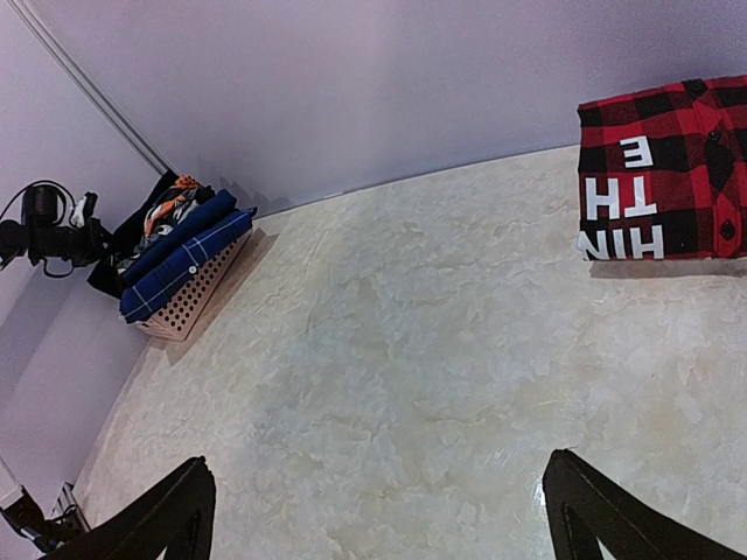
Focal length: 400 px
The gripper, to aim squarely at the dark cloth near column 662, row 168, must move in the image up.
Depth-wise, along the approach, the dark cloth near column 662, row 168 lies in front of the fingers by 209 millimetres.
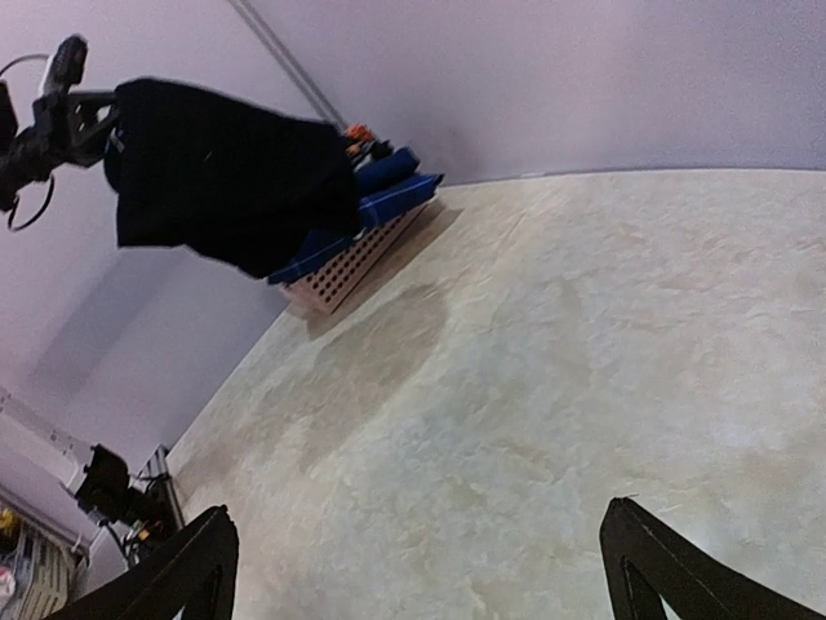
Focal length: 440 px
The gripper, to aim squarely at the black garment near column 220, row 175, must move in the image up.
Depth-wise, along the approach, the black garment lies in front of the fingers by 303 millimetres.
